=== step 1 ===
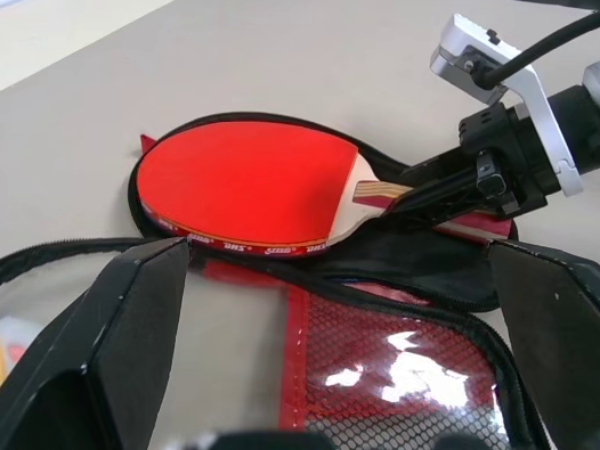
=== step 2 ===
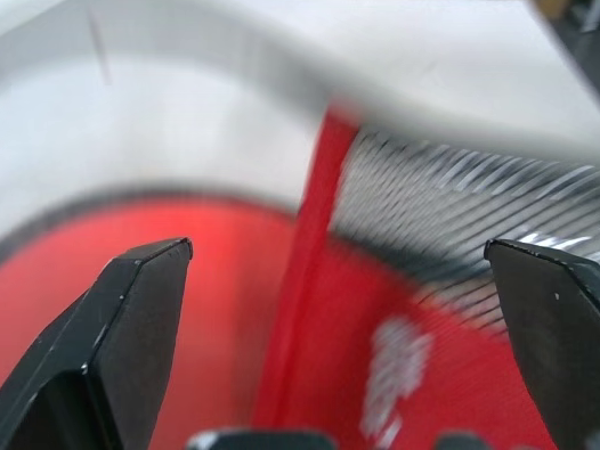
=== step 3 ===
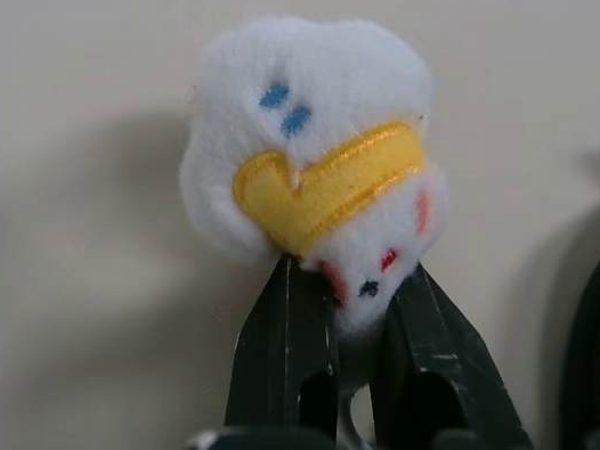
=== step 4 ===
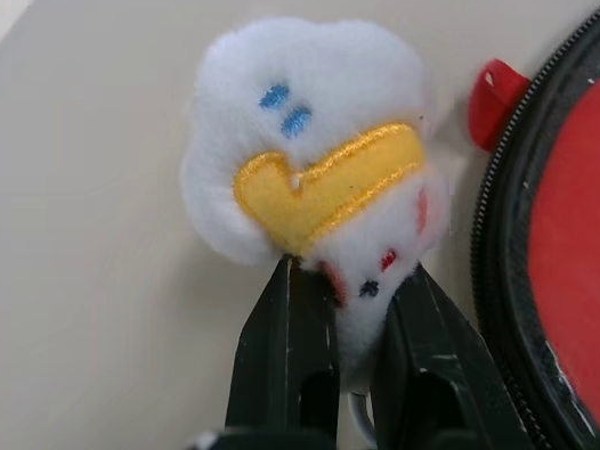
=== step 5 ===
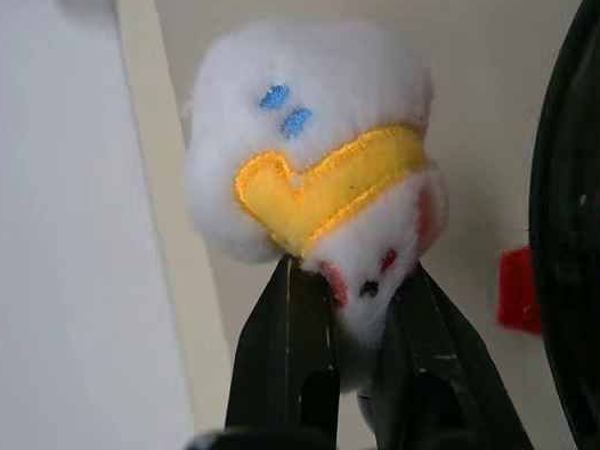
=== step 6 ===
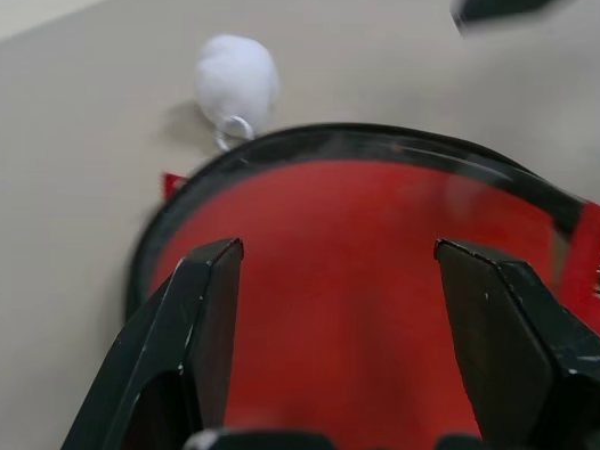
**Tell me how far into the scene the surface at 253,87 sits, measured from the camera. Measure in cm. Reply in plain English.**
By my estimate, the surface at 253,87 is 25.5 cm from the camera.

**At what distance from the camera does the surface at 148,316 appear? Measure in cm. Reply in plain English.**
Along the camera's viewing axis, the surface at 148,316 is 6.8 cm out.

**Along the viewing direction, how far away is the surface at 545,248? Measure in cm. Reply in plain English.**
The estimated depth of the surface at 545,248 from the camera is 18.1 cm.

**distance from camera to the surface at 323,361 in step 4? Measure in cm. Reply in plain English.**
Along the camera's viewing axis, the surface at 323,361 in step 4 is 6.4 cm out.

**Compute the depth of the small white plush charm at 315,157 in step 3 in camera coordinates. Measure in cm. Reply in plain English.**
Looking through the camera, the small white plush charm at 315,157 in step 3 is about 7.1 cm away.

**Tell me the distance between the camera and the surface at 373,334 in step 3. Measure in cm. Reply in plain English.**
The distance between the lens and the surface at 373,334 in step 3 is 7.3 cm.

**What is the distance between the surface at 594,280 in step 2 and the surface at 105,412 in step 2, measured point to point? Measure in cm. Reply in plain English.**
distance from the surface at 594,280 in step 2 to the surface at 105,412 in step 2 is roughly 7.8 cm

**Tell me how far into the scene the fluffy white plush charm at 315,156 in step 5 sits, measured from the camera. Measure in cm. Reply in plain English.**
The estimated depth of the fluffy white plush charm at 315,156 in step 5 from the camera is 6.9 cm.

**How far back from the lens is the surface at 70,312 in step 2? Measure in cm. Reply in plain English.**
Along the camera's viewing axis, the surface at 70,312 in step 2 is 6.7 cm out.

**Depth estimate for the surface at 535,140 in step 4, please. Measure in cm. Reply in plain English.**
The surface at 535,140 in step 4 has a depth from the camera of 12.8 cm.

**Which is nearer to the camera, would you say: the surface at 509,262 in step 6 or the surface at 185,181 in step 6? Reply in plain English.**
Checking the surface at 509,262 in step 6 against the surface at 185,181 in step 6, the one with less depth is the surface at 509,262 in step 6.

